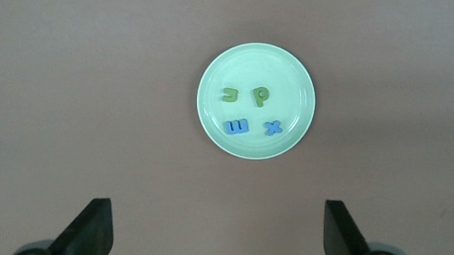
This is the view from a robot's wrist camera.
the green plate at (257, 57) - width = 20.2 centimetres.
